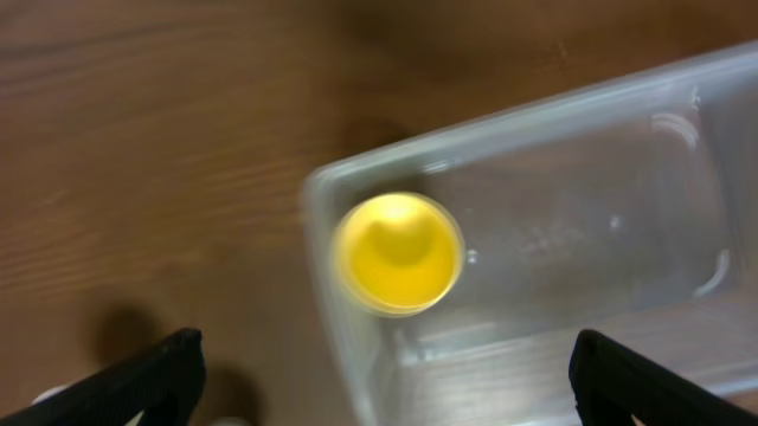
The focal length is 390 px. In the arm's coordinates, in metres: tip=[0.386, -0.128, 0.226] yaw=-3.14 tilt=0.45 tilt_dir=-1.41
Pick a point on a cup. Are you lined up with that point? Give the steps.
Cup: at (397, 251)
Where the gripper would land: (398, 260)
Gap right in the picture ≈ 0.000 m
Gap up in the picture ≈ 0.006 m
Picture right, in the arm's axes = (cos(yaw), sin(yaw)) = (cos(-3.14), sin(-3.14)) = (-1.000, -0.002)
Picture up, in the arm's axes = (-sin(yaw), cos(yaw)) = (0.002, -1.000)
Move = gap right · picture right + gap up · picture up = 0.000 · (-1.000, -0.002) + 0.006 · (0.002, -1.000) = (0.000, -0.006) m
Target = tip + move = (0.386, -0.128) + (0.000, -0.006) = (0.386, -0.134) m
Length of the move = √(0.000² + (-0.006)²) = 0.006 m
Lined up (within 0.02 m)? 0.006 < 0.02, so yes
